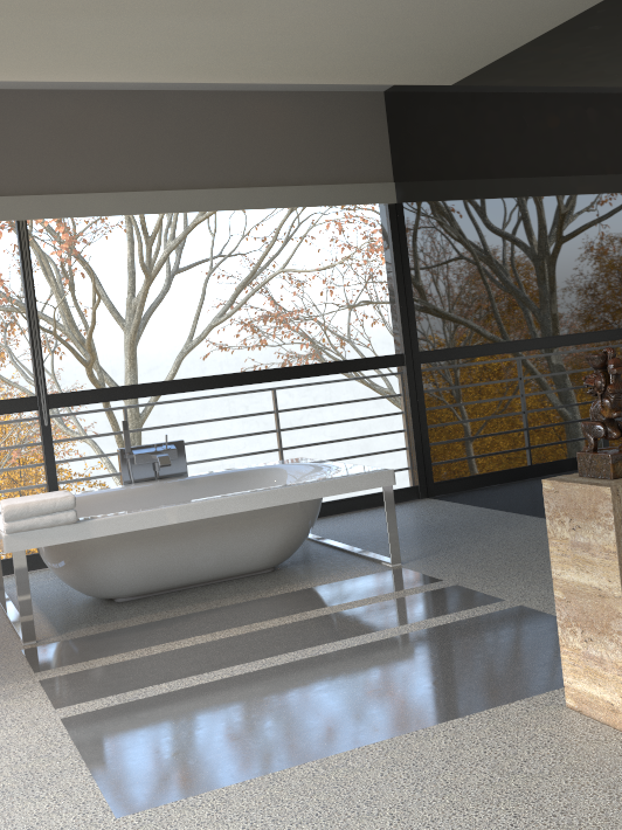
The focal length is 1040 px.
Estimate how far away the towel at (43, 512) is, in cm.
478.4
